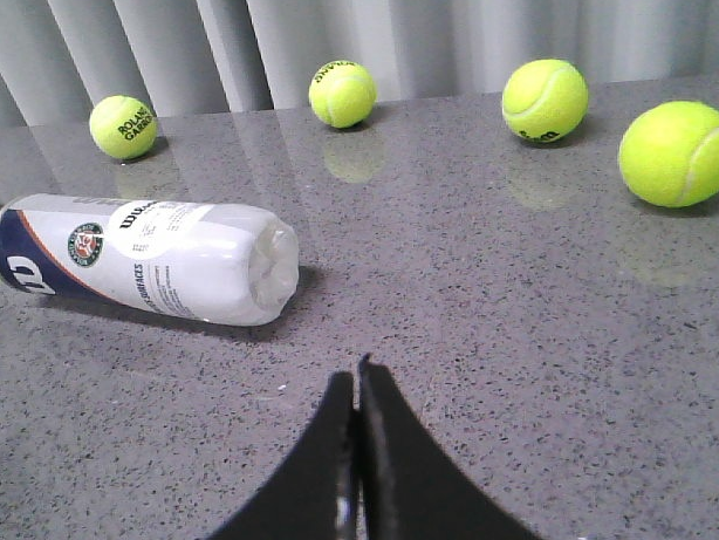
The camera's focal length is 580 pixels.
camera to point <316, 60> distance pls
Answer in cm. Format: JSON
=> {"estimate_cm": 67.1}
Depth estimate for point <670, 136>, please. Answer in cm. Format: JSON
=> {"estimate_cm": 35.3}
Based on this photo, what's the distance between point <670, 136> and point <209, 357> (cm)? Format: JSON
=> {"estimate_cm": 30.8}
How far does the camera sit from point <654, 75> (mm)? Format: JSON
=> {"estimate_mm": 575}
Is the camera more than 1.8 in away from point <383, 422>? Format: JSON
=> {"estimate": true}
